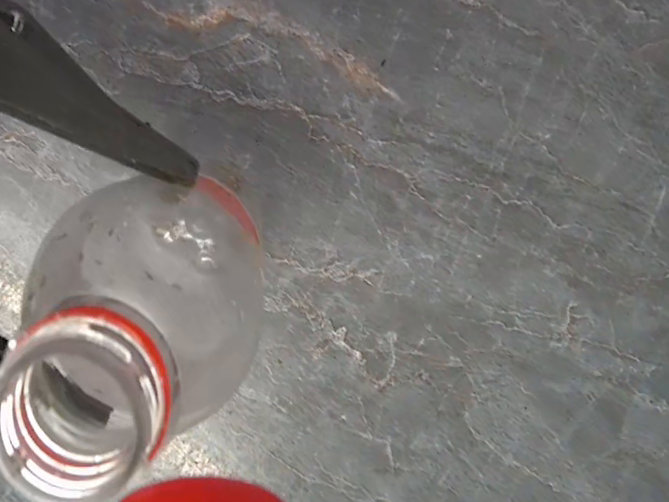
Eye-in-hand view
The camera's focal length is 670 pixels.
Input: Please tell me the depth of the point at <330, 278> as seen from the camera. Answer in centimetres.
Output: 34.7 cm
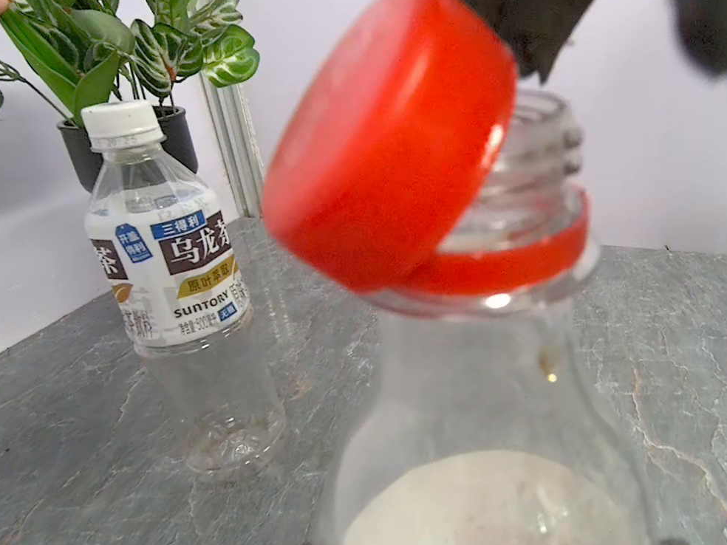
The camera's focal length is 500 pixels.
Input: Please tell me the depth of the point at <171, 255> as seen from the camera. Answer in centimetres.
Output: 27.9 cm
